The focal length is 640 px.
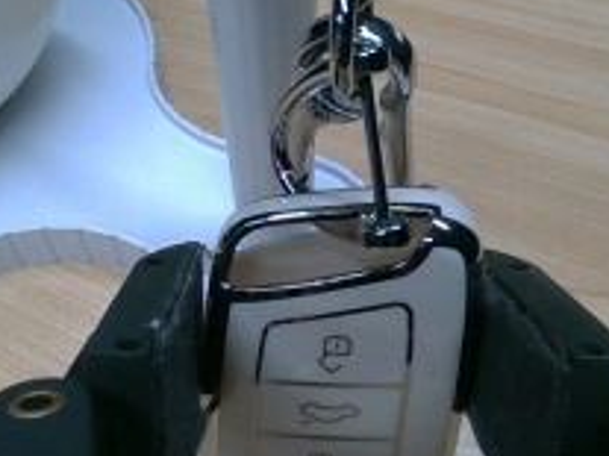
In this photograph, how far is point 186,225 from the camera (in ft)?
0.581

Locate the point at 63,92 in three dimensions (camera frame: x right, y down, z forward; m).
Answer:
(-0.081, -0.045, 0.215)

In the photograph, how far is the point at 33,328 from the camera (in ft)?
0.565

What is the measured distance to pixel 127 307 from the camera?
0.083 metres

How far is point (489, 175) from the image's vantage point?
0.670ft

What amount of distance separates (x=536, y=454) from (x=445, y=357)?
0.062 feet

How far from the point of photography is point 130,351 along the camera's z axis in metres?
0.073

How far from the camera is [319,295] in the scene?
0.296ft

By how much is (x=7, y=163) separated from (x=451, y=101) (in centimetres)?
14.7

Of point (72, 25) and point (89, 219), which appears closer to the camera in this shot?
point (89, 219)

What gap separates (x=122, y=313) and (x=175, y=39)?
19.0cm

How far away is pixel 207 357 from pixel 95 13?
19.1cm

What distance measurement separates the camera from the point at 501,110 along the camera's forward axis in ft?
0.731

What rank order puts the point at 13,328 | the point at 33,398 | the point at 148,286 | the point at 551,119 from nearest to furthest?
the point at 33,398
the point at 148,286
the point at 13,328
the point at 551,119

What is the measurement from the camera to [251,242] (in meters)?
0.094

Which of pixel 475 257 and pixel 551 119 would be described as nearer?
pixel 475 257

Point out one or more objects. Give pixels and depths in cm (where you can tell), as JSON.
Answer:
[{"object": "white post", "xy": [254, 57]}, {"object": "car key", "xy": [333, 398], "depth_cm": 9.1}]

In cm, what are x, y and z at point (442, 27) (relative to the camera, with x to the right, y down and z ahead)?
(5.2, -7.6, 25.3)
